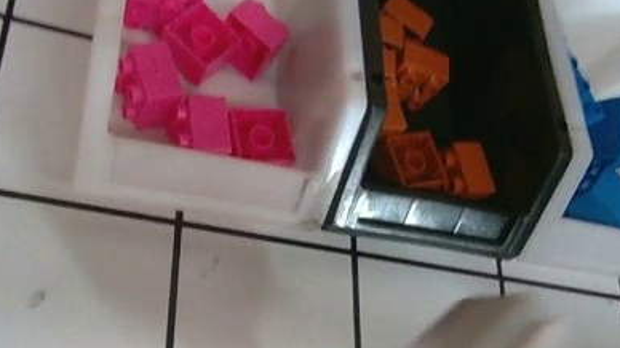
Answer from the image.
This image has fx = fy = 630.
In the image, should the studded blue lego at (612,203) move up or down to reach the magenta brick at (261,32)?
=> up
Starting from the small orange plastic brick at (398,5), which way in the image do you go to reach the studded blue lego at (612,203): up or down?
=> down
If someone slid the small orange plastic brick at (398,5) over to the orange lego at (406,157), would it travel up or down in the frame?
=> down
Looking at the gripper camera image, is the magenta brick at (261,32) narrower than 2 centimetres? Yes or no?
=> No
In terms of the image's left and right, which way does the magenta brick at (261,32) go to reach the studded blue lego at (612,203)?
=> right
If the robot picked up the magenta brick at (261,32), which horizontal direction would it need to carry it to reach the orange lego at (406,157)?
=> right
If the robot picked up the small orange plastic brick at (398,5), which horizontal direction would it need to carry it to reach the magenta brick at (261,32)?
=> left
